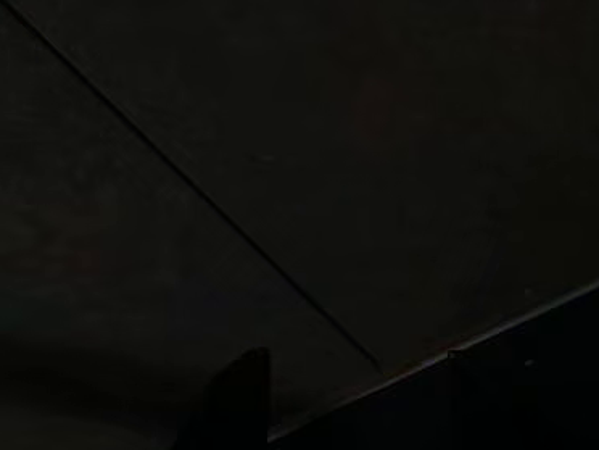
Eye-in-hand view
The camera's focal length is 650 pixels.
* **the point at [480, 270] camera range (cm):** 54
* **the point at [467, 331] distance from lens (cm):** 64
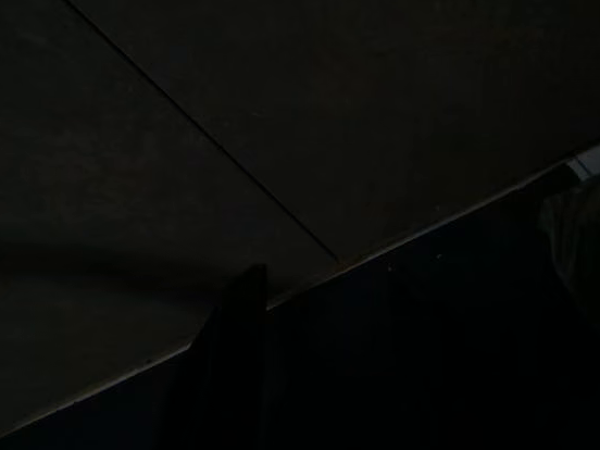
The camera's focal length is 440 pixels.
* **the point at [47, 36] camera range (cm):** 24
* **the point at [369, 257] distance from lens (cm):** 70
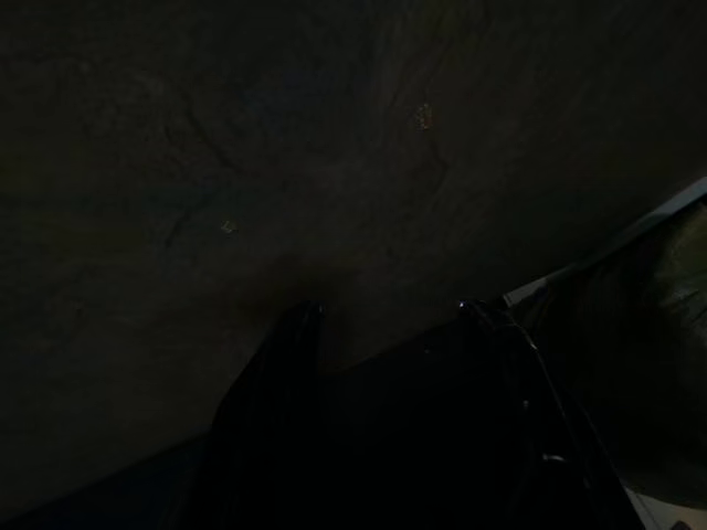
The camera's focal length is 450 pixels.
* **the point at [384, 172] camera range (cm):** 24
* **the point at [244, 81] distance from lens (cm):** 15
